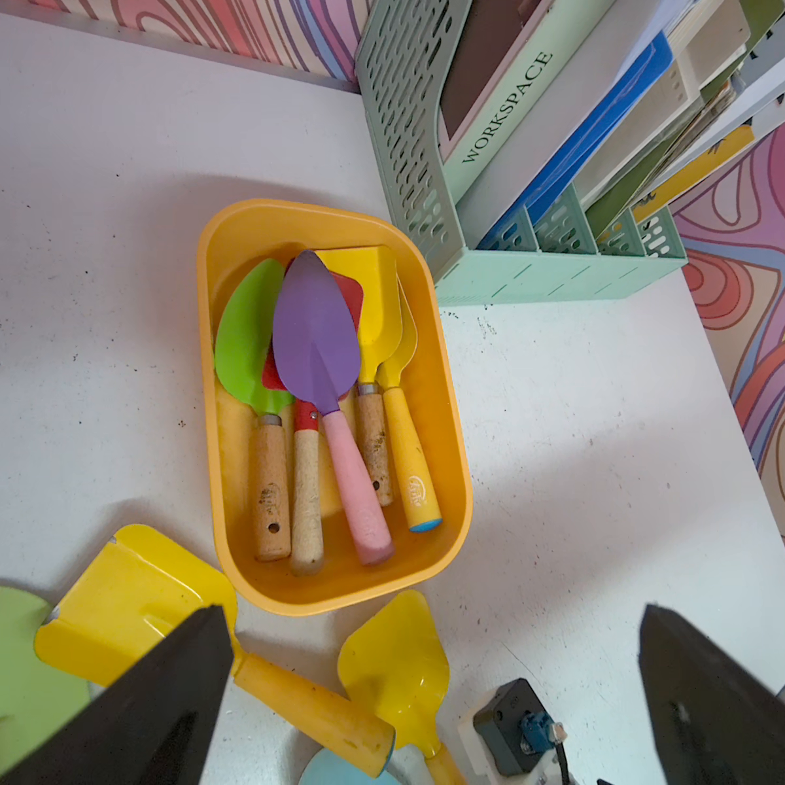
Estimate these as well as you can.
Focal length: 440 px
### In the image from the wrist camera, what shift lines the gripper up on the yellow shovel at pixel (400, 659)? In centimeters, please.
About 2.1 cm to the left and 21.1 cm down.

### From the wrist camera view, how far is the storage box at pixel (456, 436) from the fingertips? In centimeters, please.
The gap is 22.3 cm.

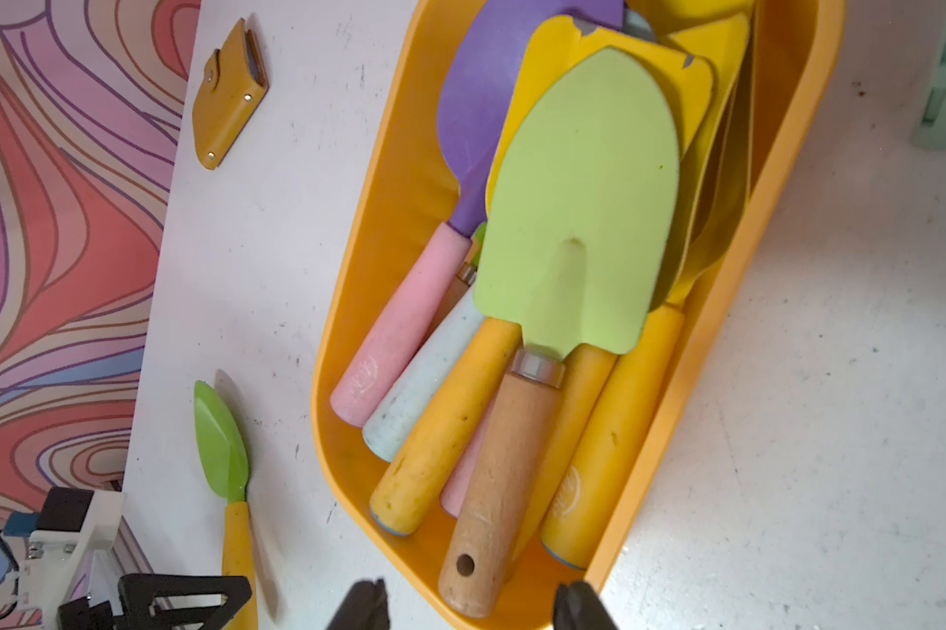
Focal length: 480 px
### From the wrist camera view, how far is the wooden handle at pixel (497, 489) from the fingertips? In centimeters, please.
The gap is 7.9 cm.

